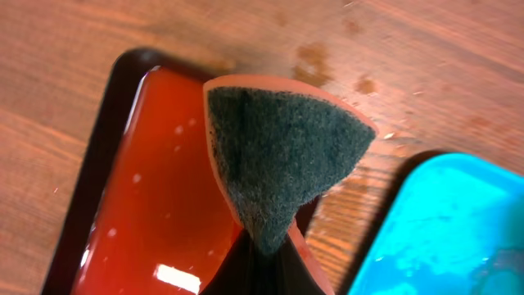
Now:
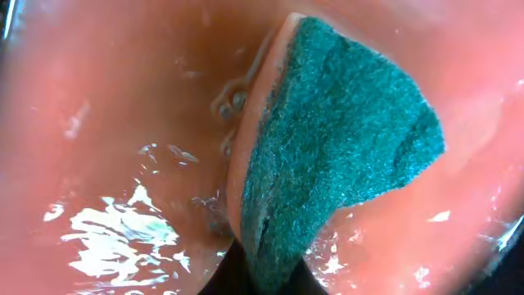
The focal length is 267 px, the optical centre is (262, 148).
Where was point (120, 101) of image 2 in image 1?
[149, 175]
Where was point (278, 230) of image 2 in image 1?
moved
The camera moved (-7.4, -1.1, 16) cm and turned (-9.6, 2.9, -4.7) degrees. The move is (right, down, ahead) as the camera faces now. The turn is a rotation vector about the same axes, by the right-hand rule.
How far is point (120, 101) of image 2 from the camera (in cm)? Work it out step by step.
In image 1: (149, 175)
Lens distortion: small
Without the rotation = (149, 175) rotated by (9.6, -2.9, 4.7) degrees = (133, 120)
Disparity in y = 120 − 101 = 19 px
Pixels from centre = 120 − 148 = -28 px
Depth = (focal length × move down − pixels from centre × move ahead) ÷ disparity = (267 × (-1.1) − (-28) × 16) ÷ 19 = (-293.7 − (-448)) ÷ 19 = 154.3 ÷ 19 = 8.1 cm
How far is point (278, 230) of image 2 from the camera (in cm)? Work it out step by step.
In image 1: it moved, so can't triangulate
Depth by eye ≈ 6.6 cm
